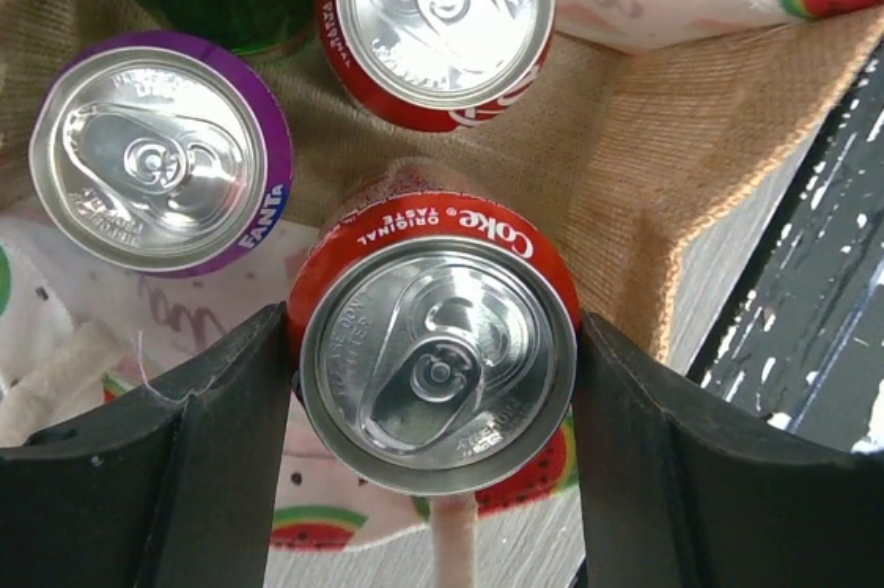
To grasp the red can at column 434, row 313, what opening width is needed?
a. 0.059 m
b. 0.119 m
a.
